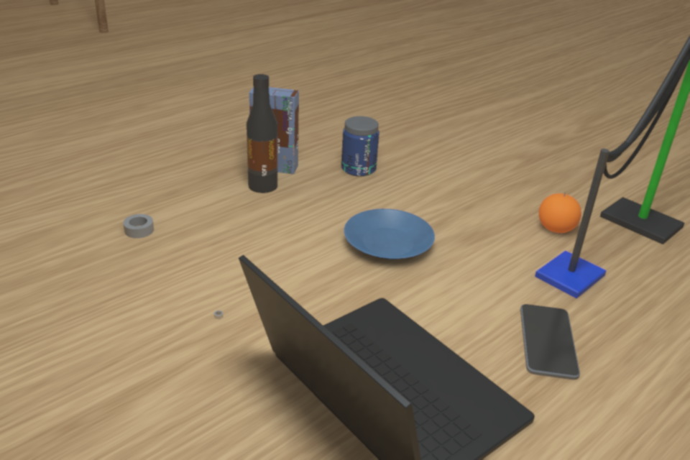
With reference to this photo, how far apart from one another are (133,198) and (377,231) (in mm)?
479

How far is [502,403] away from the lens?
916mm

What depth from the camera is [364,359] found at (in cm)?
97.3

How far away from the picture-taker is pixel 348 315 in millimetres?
1052

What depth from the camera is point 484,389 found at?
0.936m

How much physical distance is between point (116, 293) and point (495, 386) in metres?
0.597

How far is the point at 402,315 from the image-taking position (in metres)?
1.058

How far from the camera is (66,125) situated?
5.238ft

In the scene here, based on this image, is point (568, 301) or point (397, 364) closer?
point (397, 364)

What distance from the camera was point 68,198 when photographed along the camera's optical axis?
1324 millimetres

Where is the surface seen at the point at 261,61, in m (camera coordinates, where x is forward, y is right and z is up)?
(2.025, -0.244, 0.495)

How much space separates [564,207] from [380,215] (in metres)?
0.337

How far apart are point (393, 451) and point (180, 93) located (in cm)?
127.5

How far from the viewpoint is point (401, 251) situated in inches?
48.06

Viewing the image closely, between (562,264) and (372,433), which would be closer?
(372,433)

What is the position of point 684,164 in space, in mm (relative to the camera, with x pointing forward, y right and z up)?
(1578, 777, 149)

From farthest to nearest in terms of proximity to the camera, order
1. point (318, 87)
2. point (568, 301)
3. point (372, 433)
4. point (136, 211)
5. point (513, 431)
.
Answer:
1. point (318, 87)
2. point (136, 211)
3. point (568, 301)
4. point (513, 431)
5. point (372, 433)
